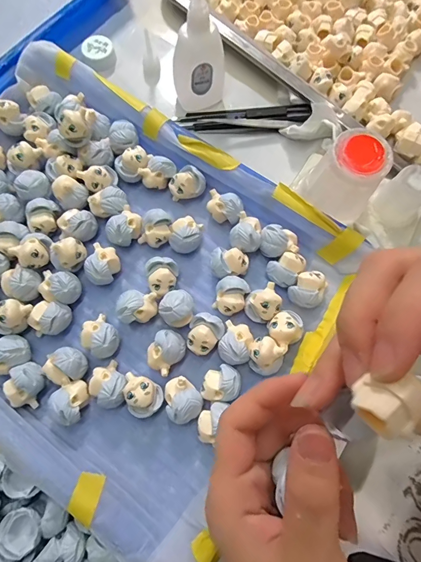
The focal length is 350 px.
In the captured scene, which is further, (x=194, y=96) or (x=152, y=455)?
(x=194, y=96)

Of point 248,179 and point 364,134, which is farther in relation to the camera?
point 248,179

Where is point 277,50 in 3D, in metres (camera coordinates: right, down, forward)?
(0.060, -0.208, 0.317)

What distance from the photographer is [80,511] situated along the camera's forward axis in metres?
0.201

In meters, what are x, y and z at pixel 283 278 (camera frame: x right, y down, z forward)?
(0.052, -0.002, 0.251)

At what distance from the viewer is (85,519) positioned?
0.659 ft

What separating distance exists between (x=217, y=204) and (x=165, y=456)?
182 millimetres

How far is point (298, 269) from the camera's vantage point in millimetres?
255

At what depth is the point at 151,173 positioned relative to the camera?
27.4cm

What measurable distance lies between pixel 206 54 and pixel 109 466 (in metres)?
0.306

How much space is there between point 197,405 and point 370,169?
0.610 feet

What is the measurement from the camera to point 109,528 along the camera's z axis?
7.82 inches

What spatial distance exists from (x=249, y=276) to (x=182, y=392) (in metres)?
0.101

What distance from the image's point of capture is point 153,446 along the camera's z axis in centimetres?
23.3

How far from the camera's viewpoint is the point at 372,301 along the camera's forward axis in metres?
0.125

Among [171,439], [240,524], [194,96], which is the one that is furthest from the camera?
[194,96]

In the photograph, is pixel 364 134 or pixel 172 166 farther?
pixel 172 166

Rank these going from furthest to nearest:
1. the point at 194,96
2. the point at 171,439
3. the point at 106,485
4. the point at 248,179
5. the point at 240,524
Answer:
the point at 194,96 → the point at 248,179 → the point at 171,439 → the point at 106,485 → the point at 240,524

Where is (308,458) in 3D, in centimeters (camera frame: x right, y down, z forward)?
(3.8, 6.8, 13.4)

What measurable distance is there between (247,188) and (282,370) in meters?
0.136

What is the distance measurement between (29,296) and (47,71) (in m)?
0.193

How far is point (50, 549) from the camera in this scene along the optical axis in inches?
7.92

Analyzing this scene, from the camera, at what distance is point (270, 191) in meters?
0.262
